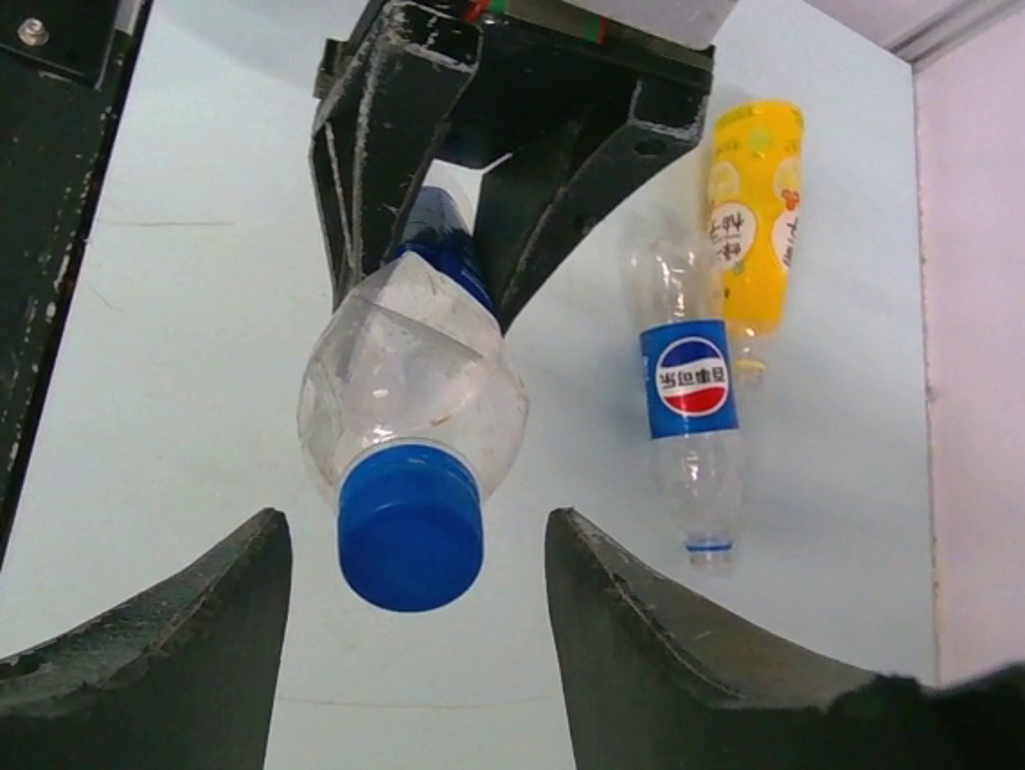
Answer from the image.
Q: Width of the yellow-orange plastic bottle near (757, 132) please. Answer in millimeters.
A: 56mm
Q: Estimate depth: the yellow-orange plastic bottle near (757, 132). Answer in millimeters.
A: 569mm
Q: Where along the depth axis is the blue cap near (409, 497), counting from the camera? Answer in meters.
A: 0.15m
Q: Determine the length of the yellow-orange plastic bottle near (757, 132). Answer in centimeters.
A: 21cm
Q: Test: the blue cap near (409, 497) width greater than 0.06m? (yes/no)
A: no
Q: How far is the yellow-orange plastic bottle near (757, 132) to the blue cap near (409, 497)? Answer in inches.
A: 21in
